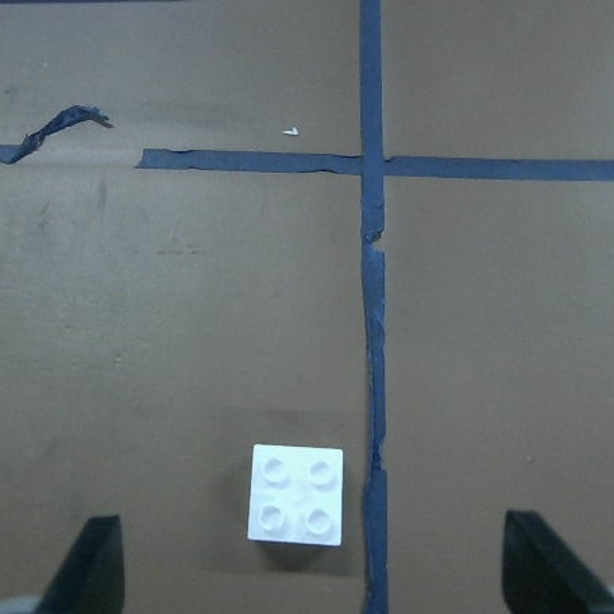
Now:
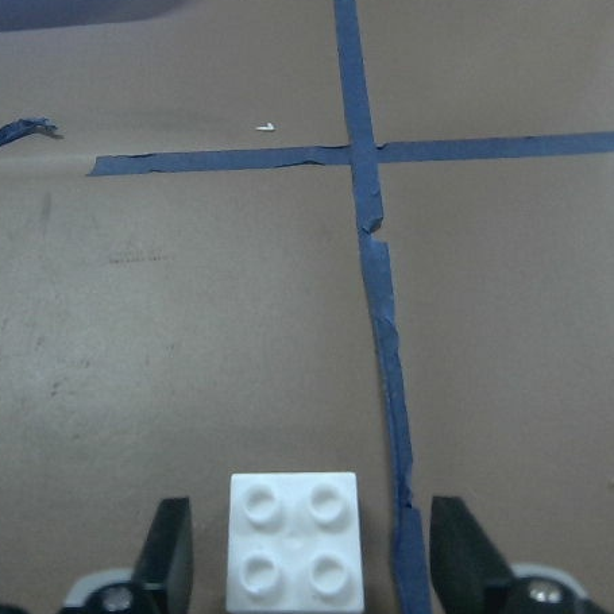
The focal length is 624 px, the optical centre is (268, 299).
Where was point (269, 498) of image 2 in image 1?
[280, 465]
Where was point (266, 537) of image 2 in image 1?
[277, 491]
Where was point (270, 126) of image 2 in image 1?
[294, 130]
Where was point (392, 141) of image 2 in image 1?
[398, 154]
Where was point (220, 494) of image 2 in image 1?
[242, 451]
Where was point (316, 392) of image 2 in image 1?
[318, 376]
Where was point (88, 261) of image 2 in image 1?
[139, 250]
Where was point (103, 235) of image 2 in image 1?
[150, 227]
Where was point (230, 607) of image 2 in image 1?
[250, 537]
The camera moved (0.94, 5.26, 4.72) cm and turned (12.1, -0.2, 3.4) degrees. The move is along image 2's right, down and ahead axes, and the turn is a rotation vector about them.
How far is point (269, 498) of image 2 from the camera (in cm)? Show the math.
In image 1: (280, 465)
Lens distortion: small
Without the rotation = (280, 465) rotated by (-12.1, 0.2, -3.4) degrees = (298, 616)
Parallax in y = 616 - 498 = 118 px
Pixels from centre = 616 - 299 = 317 px
Depth = (focal length * move down - pixels from centre * move ahead) / parallax = (624 * 5.26 - 317 * 4.72) / 118 = (3282.24 - 1496.24) / 118 = 1786 / 118 = 15.1 cm
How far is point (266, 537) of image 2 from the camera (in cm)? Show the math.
In image 1: (277, 491)
Lens distortion: small
Without the rotation = (277, 491) rotated by (-12.1, 0.2, -3.4) degrees = (297, 647)
Parallax in y = 647 - 537 = 110 px
Pixels from centre = 647 - 299 = 348 px
Depth = (focal length * move down - pixels from centre * move ahead) / parallax = (624 * 5.26 - 348 * 4.72) / 110 = (3282.24 - 1642.56) / 110 = 1639.68 / 110 = 14.9 cm
